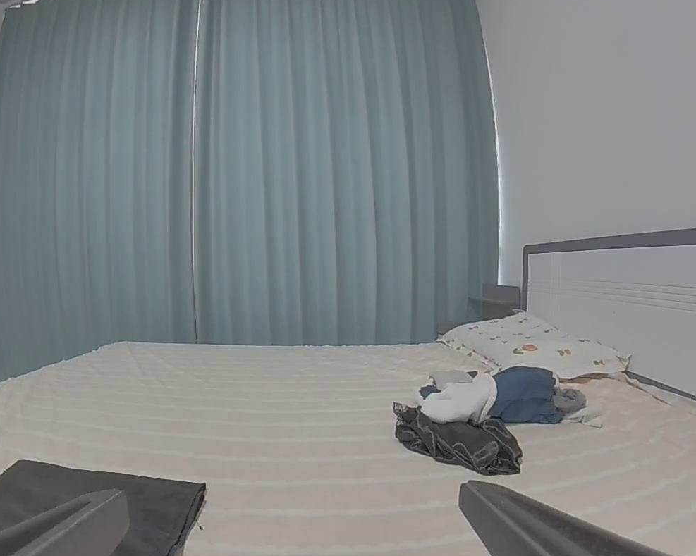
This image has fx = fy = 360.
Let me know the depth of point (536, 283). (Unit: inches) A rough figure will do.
63 inches
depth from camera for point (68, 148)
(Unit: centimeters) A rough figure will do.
179 centimeters
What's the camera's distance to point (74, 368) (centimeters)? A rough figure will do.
108 centimeters
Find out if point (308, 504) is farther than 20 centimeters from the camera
Yes
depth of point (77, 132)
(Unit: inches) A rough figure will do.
71 inches
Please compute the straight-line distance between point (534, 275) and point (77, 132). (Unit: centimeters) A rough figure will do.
264 centimeters
